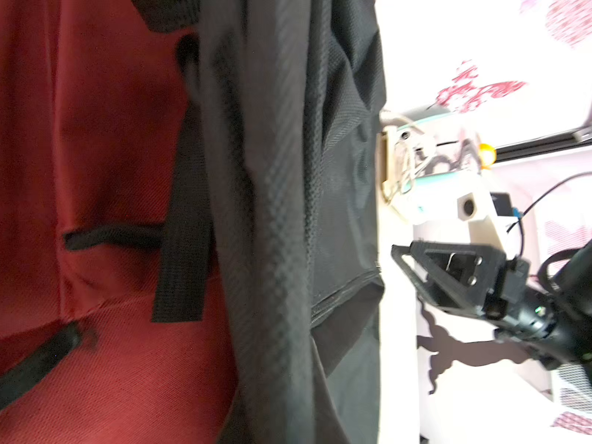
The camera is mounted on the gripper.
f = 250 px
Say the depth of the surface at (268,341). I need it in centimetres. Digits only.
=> 6.1
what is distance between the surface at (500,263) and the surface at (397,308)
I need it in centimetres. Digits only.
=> 39.7
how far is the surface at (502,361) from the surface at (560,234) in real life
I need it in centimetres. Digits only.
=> 32.8
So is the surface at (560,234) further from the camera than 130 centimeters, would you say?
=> No
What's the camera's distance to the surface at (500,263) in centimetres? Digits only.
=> 26.4
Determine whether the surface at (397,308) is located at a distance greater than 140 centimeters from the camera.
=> No
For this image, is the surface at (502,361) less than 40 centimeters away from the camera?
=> No
